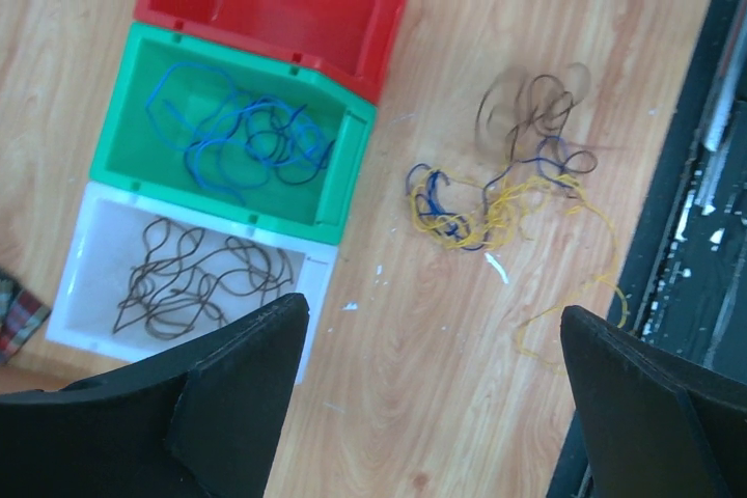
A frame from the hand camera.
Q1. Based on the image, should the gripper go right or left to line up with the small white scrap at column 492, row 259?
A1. right

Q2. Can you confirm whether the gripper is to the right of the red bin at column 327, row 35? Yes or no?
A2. yes

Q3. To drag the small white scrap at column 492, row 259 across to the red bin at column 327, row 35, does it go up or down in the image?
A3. up

